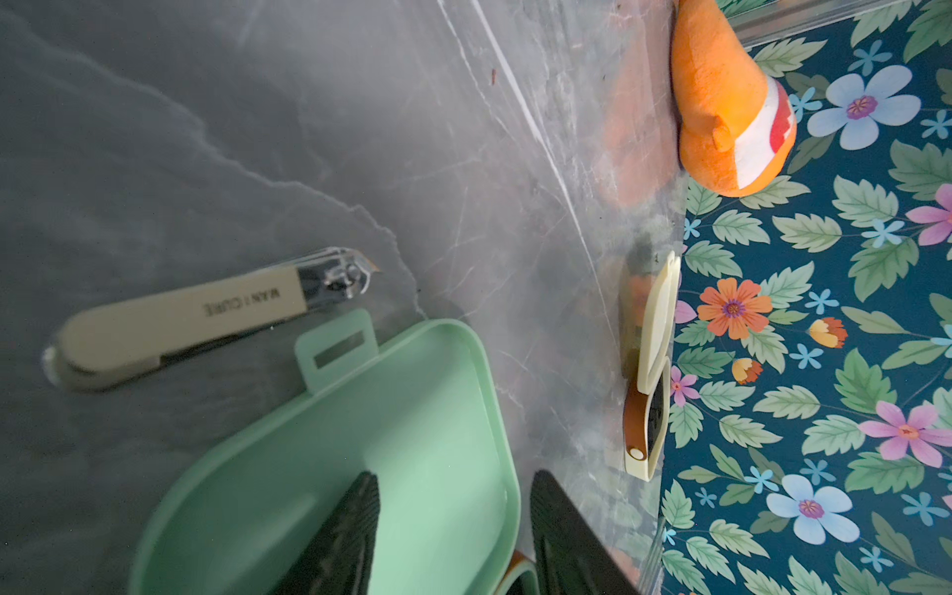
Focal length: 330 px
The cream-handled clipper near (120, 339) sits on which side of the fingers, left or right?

left

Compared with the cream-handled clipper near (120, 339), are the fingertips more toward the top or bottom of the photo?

bottom

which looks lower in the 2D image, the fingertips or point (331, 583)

point (331, 583)

